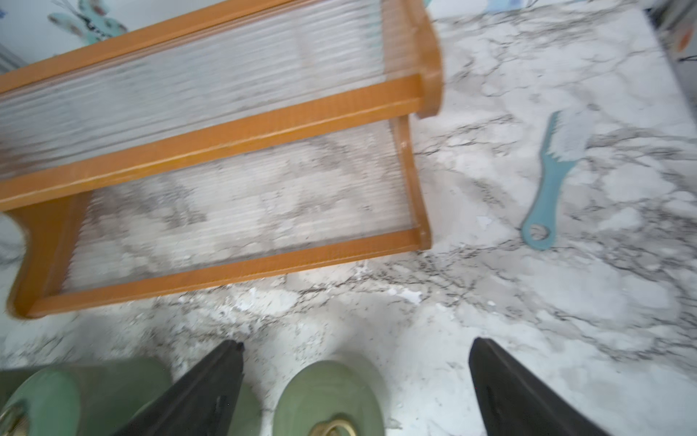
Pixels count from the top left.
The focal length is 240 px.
The surface at (162, 158) appears at a camera distance of 15 centimetres.
Seen from the camera, the surface at (366, 97) lies at a depth of 14 centimetres.
From where the picture was taken, the surface at (221, 254) is about 30 centimetres away.
Measured in 3D, the distance from the surface at (221, 254) to the surface at (314, 134) is 22 centimetres.
In camera coordinates, the surface at (385, 343) has a depth of 23 centimetres.
The camera is separated from the surface at (206, 311) by 28 centimetres.
